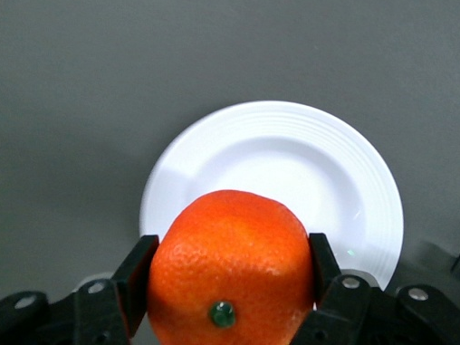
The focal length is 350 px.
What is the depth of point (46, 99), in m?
0.32
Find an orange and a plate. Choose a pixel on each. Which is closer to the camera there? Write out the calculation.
Orange: pixel (234, 250), depth ~ 12.0 cm
Plate: pixel (287, 152), depth ~ 30.2 cm
Depths: 12.0 < 30.2
Closer to the camera: orange
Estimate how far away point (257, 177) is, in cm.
31.1
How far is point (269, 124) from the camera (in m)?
0.29
